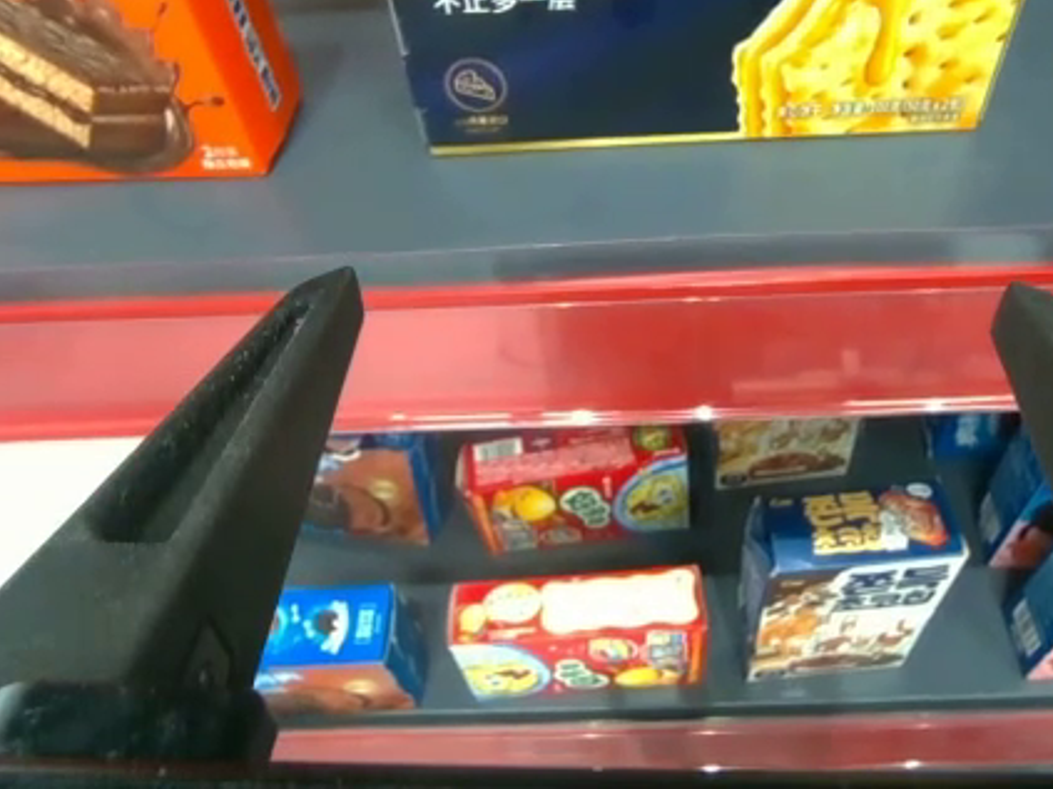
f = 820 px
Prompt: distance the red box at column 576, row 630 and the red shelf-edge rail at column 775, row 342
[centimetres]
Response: 33.6 cm

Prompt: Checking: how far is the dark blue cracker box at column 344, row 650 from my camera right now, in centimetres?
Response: 51.8 cm

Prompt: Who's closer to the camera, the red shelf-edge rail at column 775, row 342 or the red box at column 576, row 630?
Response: the red shelf-edge rail

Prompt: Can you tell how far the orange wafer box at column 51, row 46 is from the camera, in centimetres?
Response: 25.1 cm

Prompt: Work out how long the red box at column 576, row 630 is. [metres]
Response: 0.163 m

